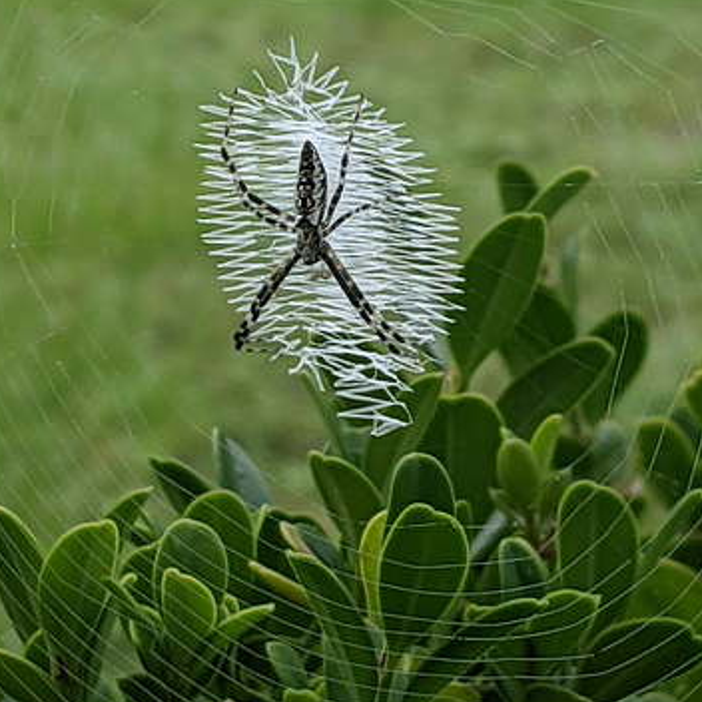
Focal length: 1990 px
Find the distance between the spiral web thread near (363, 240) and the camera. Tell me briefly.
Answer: Looking through the camera, the spiral web thread near (363, 240) is about 31.8 cm away.
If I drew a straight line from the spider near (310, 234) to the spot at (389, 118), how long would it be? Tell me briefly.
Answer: The spot at (389, 118) lies at a distance from the spider near (310, 234) of about 2.4 cm.
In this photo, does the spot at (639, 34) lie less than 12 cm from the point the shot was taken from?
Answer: no
